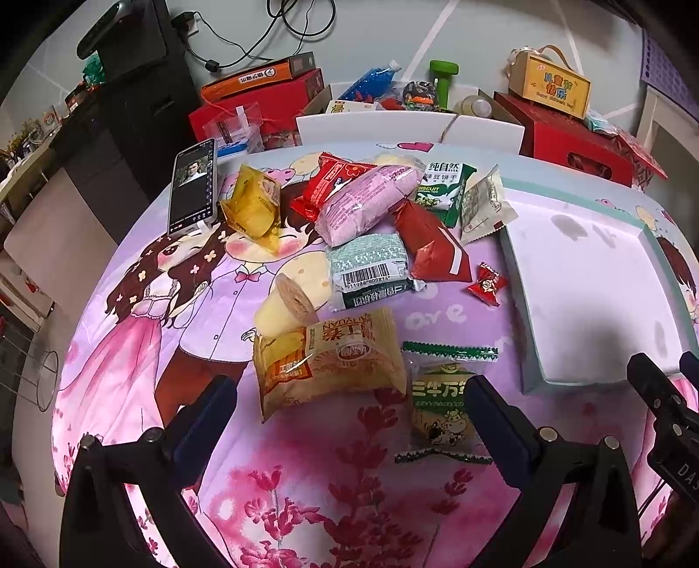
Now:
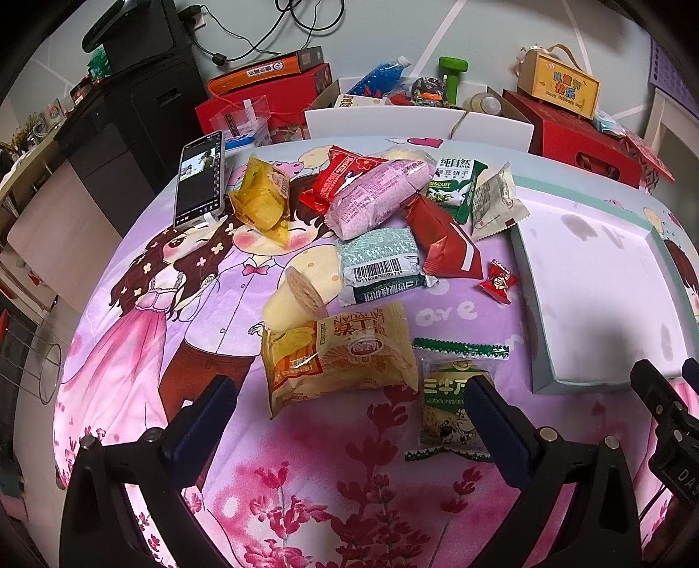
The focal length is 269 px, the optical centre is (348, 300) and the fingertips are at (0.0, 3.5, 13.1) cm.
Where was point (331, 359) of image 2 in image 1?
[320, 364]
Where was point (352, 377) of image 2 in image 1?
[341, 381]
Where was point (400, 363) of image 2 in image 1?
[388, 366]
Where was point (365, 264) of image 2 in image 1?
[353, 270]
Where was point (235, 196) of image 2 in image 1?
[226, 205]
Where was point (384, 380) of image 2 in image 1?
[373, 384]
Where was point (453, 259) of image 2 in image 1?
[441, 263]
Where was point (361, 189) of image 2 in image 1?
[349, 195]
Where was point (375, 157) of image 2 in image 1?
[364, 163]
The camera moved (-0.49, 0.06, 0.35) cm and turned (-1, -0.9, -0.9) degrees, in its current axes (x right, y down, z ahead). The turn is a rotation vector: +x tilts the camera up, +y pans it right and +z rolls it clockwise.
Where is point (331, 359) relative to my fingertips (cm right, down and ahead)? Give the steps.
Match in image 1: (320, 364)
Lens distortion: small
Without the rotation = (320, 364) rotated by (1, 0.9, 0.9) degrees = (323, 359)
Parallax in x = 323 − 331 = -8 px, too small to triangulate
Estimated depth ≈ 14.4 cm
Right of the camera = (x − centre x) × depth ÷ focal length = (331 − 348) × 14.4 ÷ 269 = -0.9 cm
Down from the camera = (y − centre y) × depth ÷ focal length = (359 − 300) × 14.4 ÷ 269 = 3.2 cm
From the fingertips = (right, down, depth) − fingertips = (-0.9, 3.2, 14.4) − (0.0, 3.5, 13.1) = (-0.9, -0.3, 1.3) cm
Between the fingers? maybe
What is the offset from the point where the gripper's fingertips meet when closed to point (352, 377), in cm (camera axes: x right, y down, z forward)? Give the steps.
Match in image 1: (341, 381)
Lens distortion: small
Without the rotation = (341, 381) rotated by (1, 0.9, 0.9) degrees = (344, 376)
Parallax in x = 344 − 352 = -8 px, too small to triangulate
Estimated depth ≈ 14.8 cm
Right of the camera = (x − centre x) × depth ÷ focal length = (352 − 348) × 14.8 ÷ 269 = 0.2 cm
Down from the camera = (y − centre y) × depth ÷ focal length = (377 − 300) × 14.8 ÷ 269 = 4.2 cm
From the fingertips = (right, down, depth) − fingertips = (0.2, 4.2, 14.8) − (0.0, 3.5, 13.1) = (0.2, 0.7, 1.7) cm
Between the fingers? maybe
